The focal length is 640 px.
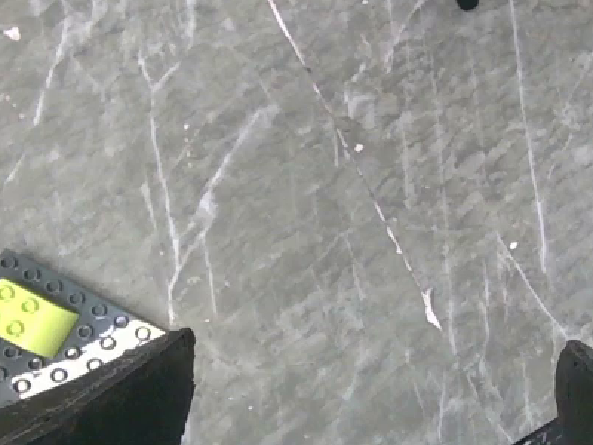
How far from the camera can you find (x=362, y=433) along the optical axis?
45.2 centimetres

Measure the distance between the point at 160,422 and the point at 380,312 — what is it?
1.156 ft

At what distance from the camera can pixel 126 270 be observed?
471 millimetres

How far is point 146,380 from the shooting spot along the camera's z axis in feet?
0.407

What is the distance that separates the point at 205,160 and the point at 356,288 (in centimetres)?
14.5

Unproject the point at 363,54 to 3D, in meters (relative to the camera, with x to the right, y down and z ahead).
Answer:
(0.055, -0.132, 0.514)

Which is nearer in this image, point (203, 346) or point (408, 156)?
point (203, 346)

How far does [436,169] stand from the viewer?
1.630ft

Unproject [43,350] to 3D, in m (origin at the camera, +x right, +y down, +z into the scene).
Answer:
(-0.156, 0.081, 0.424)

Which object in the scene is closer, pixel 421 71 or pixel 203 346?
pixel 203 346

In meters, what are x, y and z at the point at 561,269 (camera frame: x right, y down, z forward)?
(0.211, 0.037, 0.484)

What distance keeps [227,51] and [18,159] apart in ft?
0.547

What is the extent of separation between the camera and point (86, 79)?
50.0 cm

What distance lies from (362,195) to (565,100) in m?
0.193

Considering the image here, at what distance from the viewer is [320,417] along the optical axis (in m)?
0.454

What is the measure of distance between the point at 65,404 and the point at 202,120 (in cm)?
40.7

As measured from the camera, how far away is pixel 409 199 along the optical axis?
49.1 cm

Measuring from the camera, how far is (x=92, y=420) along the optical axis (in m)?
0.105

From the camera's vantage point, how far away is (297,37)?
0.514m

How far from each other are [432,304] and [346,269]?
0.232 ft

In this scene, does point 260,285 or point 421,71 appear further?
point 421,71
